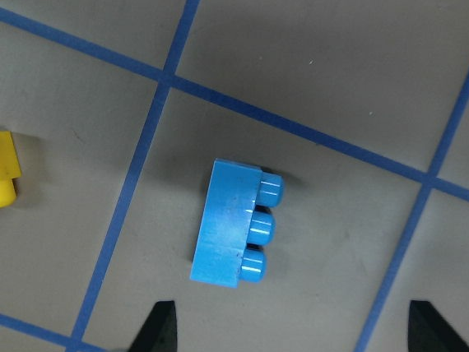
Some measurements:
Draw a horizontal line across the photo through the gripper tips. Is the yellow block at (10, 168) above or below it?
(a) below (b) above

b

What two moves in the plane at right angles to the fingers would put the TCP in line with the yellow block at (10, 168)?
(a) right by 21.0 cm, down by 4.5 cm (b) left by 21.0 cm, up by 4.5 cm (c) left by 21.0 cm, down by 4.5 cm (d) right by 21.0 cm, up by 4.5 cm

b

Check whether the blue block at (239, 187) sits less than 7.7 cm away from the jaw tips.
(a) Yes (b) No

b

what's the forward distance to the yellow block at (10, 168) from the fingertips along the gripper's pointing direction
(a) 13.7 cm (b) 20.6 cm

a

